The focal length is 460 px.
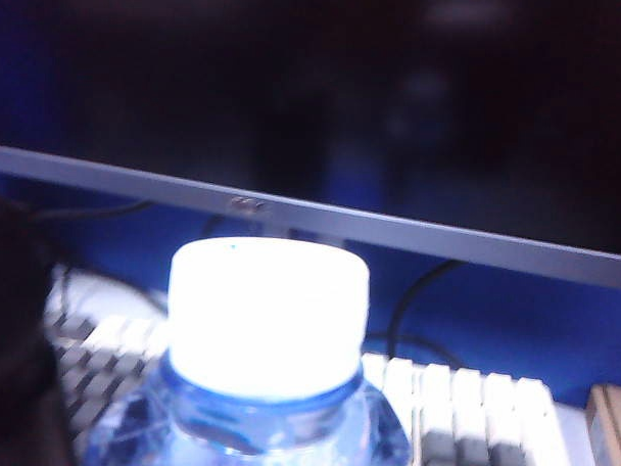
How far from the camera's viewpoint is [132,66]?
9.06 inches

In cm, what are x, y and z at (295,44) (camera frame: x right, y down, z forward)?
(-0.6, -8.2, 20.4)

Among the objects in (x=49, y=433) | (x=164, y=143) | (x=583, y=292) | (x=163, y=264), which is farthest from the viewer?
(x=163, y=264)

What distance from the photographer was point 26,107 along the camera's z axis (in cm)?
25.8

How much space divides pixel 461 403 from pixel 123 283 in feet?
1.104

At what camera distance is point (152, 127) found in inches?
9.49

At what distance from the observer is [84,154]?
10.28 inches

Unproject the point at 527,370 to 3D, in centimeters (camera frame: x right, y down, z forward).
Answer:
(17.4, 11.0, 37.3)

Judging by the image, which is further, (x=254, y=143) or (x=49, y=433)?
(x=254, y=143)

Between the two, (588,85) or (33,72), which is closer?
(588,85)

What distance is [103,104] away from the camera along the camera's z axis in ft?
0.799

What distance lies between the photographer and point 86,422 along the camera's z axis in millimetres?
274

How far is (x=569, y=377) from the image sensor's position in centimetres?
36.4

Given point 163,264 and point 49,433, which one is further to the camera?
point 163,264

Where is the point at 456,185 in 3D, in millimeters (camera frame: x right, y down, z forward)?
(66, -21, 209)

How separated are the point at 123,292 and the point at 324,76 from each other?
35.0 centimetres

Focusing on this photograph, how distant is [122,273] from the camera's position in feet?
1.513

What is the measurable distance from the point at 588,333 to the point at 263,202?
272 millimetres

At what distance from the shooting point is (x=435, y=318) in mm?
372

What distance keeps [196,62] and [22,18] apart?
9.8 centimetres

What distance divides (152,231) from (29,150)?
162 mm

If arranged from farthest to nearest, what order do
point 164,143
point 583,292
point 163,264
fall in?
point 163,264
point 583,292
point 164,143

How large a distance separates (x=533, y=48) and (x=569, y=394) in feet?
0.987
